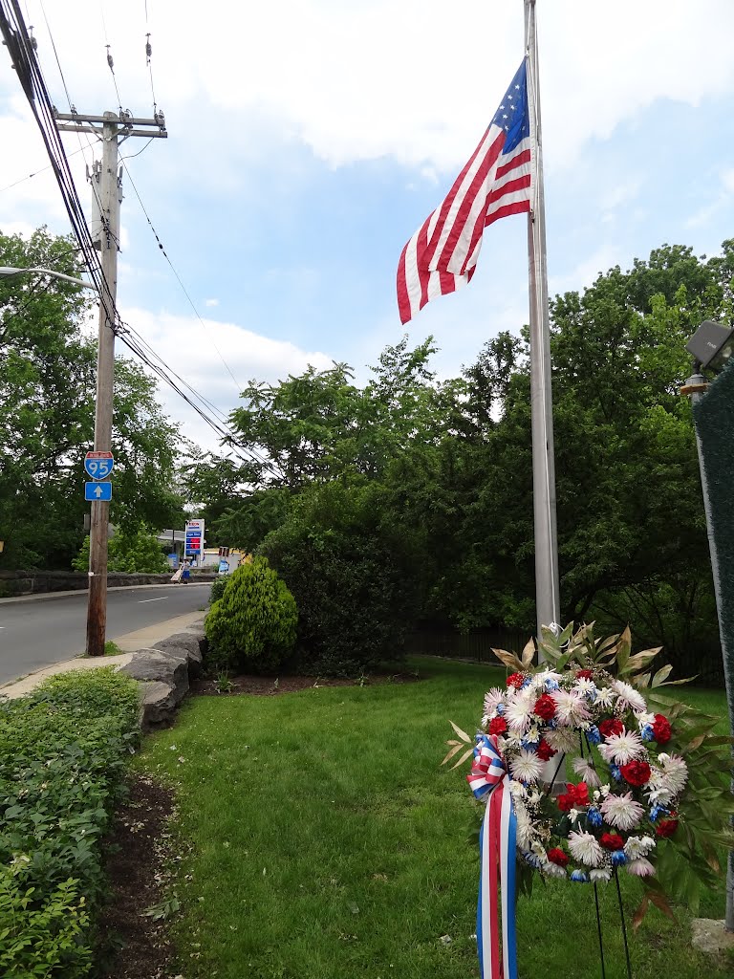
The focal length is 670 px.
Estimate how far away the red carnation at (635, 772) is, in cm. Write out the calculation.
Opposite edges: (619, 770), (651, 770)
Real span ≈ 10.5 cm
Span in pixels = 651 − 619 = 32 px
Distance = focal length × real span ÷ span in pixels = 670 × 10.5 ÷ 32 = 219.8 cm
